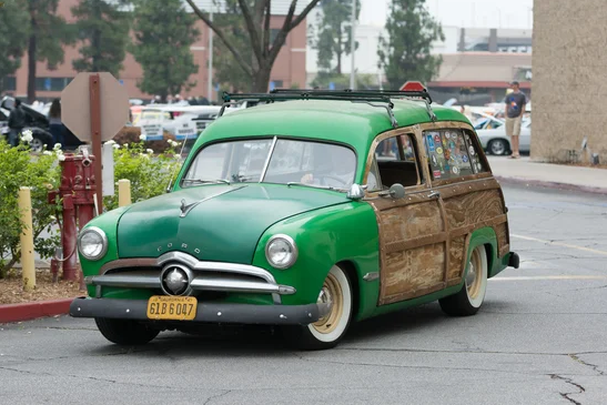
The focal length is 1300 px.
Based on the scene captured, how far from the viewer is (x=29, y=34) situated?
76004 mm

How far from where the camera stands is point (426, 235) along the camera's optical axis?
970 centimetres

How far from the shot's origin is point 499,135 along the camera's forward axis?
131ft

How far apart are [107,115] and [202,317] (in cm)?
405

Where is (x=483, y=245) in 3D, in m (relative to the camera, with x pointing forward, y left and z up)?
(10.89, -1.51, -0.36)

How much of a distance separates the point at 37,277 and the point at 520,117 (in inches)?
952

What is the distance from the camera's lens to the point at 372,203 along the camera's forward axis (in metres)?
9.19

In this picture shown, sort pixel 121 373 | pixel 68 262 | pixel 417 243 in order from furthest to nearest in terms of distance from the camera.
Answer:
pixel 68 262 > pixel 417 243 > pixel 121 373

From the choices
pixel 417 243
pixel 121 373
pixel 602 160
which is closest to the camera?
pixel 121 373

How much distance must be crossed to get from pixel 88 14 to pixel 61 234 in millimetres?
68935

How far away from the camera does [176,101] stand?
77852 millimetres

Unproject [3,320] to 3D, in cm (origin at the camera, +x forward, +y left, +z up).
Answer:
(1041, 241, -95)

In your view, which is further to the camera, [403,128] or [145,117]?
[145,117]

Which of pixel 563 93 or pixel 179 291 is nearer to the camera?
pixel 179 291

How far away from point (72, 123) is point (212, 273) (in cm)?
397

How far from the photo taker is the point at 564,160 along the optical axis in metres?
33.7

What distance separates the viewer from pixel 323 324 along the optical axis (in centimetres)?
876

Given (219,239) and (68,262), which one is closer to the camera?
(219,239)

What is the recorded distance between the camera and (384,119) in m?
9.79

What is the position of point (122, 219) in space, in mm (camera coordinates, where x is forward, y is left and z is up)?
(8813, 1230, -113)

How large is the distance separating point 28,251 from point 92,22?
6810cm

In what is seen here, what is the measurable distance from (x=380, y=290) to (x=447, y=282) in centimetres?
109

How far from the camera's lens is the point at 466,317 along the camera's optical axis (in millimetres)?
10552
